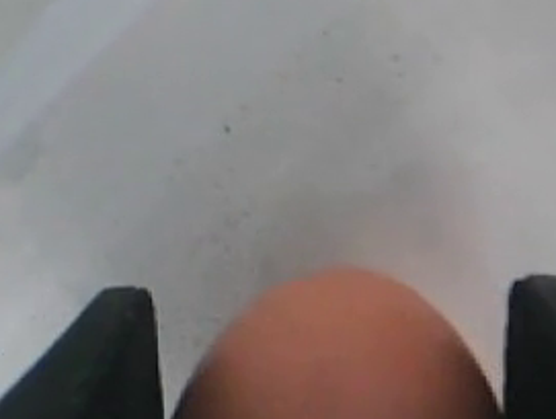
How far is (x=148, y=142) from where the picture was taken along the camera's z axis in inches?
6.09

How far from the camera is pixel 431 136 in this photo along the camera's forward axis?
140mm

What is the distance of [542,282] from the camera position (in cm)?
11.8

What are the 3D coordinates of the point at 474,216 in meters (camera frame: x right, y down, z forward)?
(0.027, 0.001, 0.140)

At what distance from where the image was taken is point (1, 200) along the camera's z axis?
0.547 ft

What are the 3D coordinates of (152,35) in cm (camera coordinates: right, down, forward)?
(-1.9, -2.6, 15.1)

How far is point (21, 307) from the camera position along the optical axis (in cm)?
17.0

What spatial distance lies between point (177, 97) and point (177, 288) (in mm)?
29

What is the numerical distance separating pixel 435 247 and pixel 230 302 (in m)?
0.033

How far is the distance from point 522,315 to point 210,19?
6.5cm

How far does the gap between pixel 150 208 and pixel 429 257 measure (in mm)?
43

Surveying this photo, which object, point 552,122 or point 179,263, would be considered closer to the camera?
point 552,122

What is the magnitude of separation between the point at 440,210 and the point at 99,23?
2.32 inches

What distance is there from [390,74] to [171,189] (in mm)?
39

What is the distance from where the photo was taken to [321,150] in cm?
14.6

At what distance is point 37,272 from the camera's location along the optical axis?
16.7cm

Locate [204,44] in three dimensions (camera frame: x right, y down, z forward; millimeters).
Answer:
(-11, -24, 148)

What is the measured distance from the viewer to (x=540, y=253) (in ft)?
0.453

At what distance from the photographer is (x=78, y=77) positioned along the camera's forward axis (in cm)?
15.7
